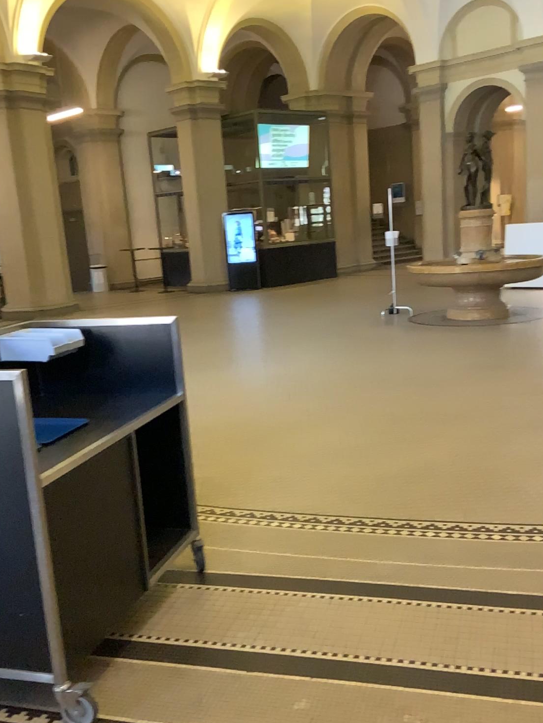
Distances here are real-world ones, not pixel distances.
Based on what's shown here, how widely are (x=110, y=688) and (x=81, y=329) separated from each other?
1616 mm

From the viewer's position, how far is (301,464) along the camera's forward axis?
16.1 feet

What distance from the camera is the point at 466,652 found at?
109 inches

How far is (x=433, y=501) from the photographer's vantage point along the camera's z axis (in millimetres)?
4231

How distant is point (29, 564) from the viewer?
8.14 feet

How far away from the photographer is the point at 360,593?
3.30m

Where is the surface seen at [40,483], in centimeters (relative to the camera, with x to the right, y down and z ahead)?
(-72, 38, 244)

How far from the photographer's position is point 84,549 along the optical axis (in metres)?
2.71

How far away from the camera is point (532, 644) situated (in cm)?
278

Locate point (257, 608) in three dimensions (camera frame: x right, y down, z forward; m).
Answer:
(-0.06, 1.02, 3.22)

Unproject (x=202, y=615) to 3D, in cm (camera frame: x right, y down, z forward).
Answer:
(-28, 103, 317)

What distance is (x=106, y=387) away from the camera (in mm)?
3564

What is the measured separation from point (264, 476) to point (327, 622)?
1.77 meters

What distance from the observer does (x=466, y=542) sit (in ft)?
12.2
